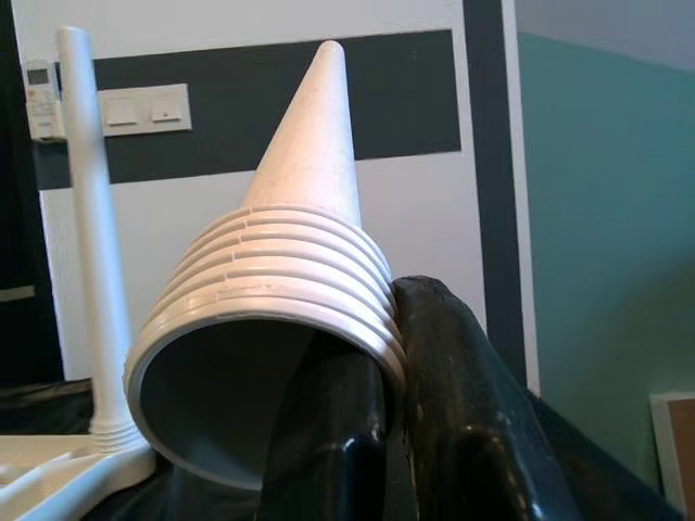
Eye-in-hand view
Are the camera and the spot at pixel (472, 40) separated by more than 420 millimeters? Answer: Yes.
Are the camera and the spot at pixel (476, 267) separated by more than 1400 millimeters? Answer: No.
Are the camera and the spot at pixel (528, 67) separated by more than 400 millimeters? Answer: Yes.
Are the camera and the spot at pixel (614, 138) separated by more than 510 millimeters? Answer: Yes.
